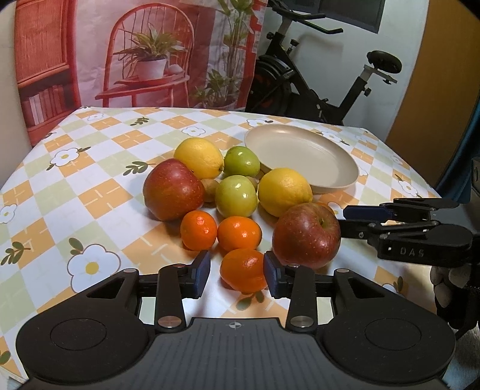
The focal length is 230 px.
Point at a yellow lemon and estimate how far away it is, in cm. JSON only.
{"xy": [284, 188], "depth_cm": 22.2}
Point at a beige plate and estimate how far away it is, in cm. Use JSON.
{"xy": [329, 168], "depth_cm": 36.5}
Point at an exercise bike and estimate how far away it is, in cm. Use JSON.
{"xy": [270, 96], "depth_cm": 134.7}
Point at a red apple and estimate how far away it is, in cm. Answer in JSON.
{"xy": [174, 193], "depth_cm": 19.7}
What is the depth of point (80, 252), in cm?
18.1
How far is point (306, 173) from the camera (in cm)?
34.0
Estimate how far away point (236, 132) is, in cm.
42.0
